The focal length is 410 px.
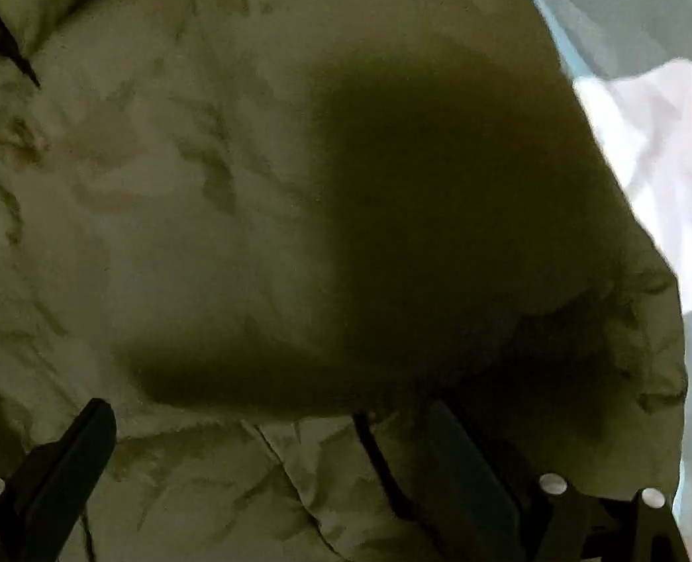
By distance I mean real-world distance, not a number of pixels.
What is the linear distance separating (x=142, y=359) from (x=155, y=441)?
4.4 centimetres

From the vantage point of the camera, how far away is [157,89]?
14.4 cm

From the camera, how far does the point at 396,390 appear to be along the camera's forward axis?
0.151 m

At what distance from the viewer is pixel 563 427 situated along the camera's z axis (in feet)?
0.435

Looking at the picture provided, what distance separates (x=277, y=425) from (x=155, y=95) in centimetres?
14.8

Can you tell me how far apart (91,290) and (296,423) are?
10.6 centimetres

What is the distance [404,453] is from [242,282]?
91 millimetres

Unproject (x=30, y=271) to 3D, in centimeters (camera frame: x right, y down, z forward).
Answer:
(-15.3, -0.6, 15.6)

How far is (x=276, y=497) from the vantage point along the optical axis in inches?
5.95

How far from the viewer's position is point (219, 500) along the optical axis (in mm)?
152

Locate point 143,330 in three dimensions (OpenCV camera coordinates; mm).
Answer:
(-83, 21, 152)

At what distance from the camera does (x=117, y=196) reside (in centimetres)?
14.4

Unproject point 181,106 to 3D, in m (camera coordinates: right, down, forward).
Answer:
(-0.062, -0.070, 0.141)

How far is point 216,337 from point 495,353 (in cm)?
10.7

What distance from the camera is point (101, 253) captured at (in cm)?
14.8

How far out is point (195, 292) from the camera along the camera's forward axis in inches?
5.77

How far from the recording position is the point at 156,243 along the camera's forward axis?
0.144 metres

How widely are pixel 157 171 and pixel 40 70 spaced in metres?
0.166
